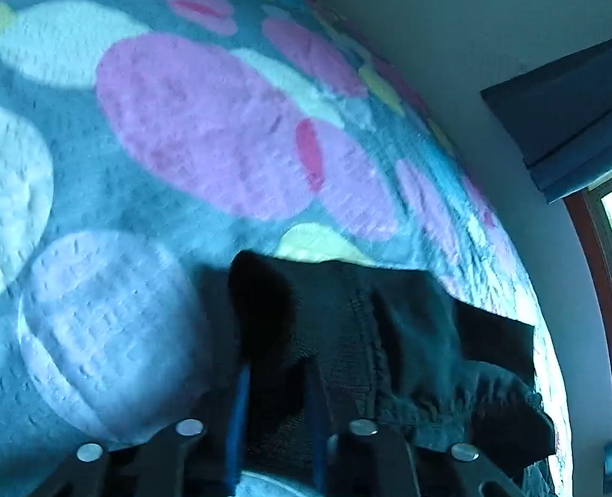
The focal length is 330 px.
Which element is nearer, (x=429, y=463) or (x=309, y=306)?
(x=429, y=463)

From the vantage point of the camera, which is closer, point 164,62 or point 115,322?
point 115,322

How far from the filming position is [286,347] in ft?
0.41

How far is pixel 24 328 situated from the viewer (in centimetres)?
7.4

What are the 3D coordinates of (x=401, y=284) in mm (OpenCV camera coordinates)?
(66, 23, 218)

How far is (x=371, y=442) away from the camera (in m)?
0.07

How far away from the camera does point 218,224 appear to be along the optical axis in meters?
0.15

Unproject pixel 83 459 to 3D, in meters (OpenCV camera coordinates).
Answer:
(-0.051, 0.048, 0.052)

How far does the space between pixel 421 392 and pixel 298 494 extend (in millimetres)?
95

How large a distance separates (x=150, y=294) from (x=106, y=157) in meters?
0.07

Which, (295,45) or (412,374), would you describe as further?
(295,45)

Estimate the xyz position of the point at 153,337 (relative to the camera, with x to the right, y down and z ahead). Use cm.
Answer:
(-5.5, 3.1, 10.7)

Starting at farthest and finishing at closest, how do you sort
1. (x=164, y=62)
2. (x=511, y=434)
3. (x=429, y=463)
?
(x=511, y=434), (x=164, y=62), (x=429, y=463)

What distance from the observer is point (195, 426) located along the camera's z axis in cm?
7.1

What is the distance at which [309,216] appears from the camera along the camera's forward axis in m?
0.21

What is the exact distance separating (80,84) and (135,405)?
0.16 meters

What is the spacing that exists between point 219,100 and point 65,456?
213 millimetres

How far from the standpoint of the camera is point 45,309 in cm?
8.2

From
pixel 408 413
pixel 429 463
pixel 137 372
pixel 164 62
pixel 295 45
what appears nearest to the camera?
pixel 429 463

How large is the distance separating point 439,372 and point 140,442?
0.591ft

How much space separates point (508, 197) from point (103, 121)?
3.185 ft

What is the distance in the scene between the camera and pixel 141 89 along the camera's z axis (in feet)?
0.52

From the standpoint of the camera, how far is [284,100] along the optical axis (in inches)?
10.35
